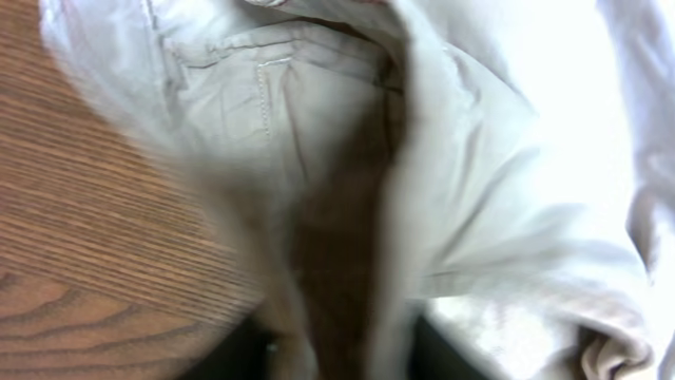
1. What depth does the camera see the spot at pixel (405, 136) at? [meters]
0.163
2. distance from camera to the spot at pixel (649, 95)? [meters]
0.162
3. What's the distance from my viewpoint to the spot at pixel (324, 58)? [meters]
0.162
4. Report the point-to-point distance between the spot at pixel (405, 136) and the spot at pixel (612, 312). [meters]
0.128
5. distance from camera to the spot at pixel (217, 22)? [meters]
0.160
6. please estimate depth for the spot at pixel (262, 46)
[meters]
0.161
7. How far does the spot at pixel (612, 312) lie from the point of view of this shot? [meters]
0.160
